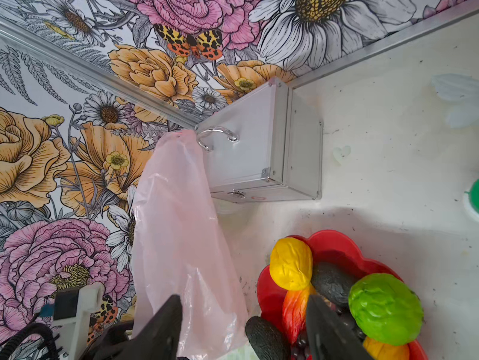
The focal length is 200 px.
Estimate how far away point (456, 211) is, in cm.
25.7
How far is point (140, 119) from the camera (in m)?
0.716
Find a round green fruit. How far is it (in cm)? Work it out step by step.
Pixel: (386, 309)
Opposite edges: (363, 332), (408, 287)
Size in pixels = √((408 − 363)² + (332 − 287)²) = 64 px
Physical size ≈ 6.7 cm
Distance = focal length × physical size ÷ size in pixels = 200 × 6.7 ÷ 64 = 20.9 cm
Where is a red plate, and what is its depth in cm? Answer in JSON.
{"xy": [334, 249], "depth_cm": 33.2}
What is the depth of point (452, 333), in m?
0.240
